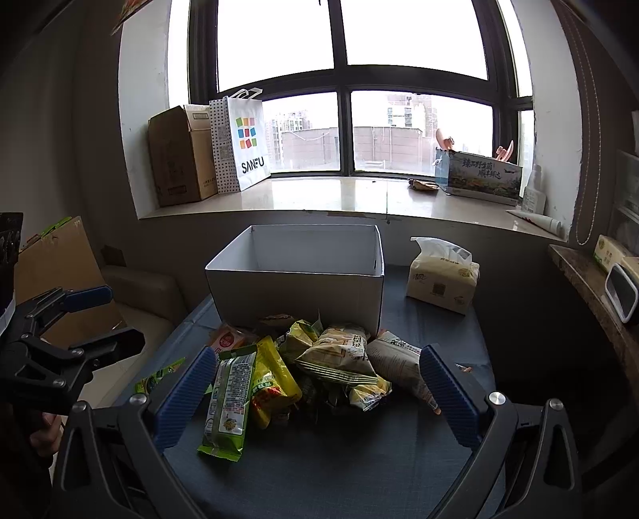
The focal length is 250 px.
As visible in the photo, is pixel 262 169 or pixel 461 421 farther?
pixel 262 169

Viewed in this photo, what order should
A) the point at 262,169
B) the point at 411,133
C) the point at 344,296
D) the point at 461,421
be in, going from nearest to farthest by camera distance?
the point at 461,421 → the point at 344,296 → the point at 411,133 → the point at 262,169

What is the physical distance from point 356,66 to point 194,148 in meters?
0.747

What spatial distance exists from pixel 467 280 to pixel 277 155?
1.042 metres

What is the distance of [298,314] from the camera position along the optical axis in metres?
0.394

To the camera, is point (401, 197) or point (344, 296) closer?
point (344, 296)

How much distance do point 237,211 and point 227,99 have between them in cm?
49.2

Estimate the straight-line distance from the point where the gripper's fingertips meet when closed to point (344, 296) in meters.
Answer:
0.236

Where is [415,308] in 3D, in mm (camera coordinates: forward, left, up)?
(447, -196, -62)

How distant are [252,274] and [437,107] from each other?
3.412ft

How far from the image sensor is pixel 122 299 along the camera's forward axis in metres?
0.929

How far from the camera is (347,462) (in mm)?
221

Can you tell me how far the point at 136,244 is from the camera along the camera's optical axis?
85.7 centimetres

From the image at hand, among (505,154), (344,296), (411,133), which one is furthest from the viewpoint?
(411,133)

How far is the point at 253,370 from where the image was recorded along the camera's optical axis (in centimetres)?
28.1

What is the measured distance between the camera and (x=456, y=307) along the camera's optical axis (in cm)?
41.2

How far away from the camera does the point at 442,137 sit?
30.39 inches

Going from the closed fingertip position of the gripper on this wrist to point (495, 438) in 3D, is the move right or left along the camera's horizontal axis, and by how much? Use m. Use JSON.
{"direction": "right", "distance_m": 0.051}

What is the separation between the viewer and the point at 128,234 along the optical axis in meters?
0.845

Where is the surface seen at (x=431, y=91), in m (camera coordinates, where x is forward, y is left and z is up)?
(0.724, -0.485, 0.772)

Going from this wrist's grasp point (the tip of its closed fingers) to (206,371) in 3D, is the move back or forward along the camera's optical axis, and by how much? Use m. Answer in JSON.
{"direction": "back", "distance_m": 0.030}

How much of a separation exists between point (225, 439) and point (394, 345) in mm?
247

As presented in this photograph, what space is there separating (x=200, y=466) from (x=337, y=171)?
113.7cm

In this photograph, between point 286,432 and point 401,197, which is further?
point 401,197

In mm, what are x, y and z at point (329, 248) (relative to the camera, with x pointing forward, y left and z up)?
(541, -32, 62)

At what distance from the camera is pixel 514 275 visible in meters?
0.496

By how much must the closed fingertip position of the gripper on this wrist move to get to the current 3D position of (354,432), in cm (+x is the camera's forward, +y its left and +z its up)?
(12.5, -4.7, -15.5)
